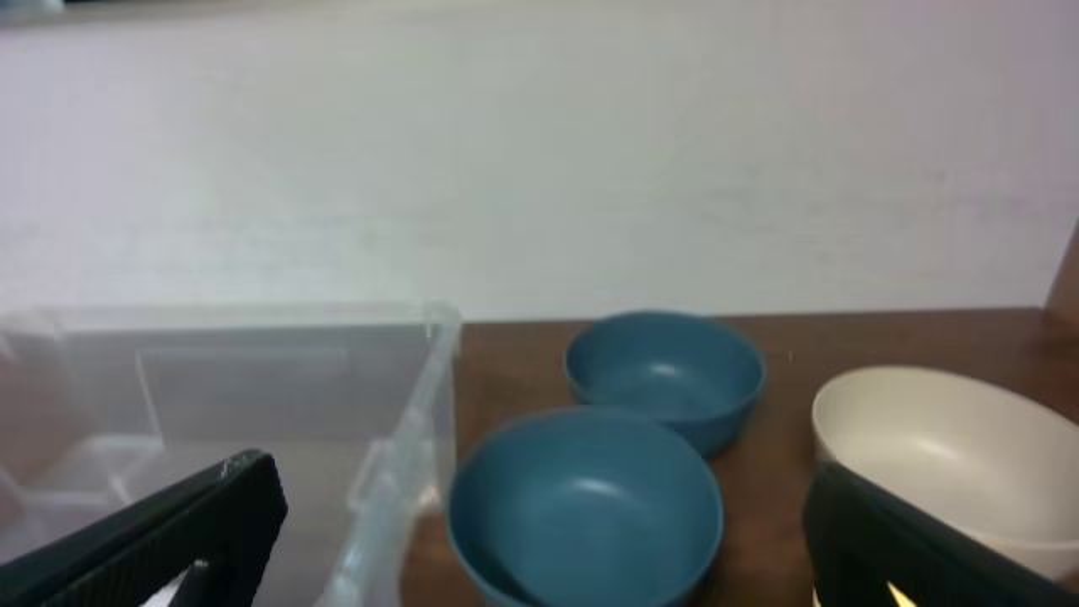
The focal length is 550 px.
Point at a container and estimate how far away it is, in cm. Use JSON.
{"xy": [147, 388], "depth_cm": 47.0}
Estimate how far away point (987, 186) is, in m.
0.567
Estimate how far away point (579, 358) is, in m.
0.499
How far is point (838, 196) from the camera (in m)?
0.581
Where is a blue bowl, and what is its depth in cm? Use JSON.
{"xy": [585, 504], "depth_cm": 40.4}
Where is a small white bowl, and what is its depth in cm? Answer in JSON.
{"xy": [956, 444], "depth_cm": 41.1}
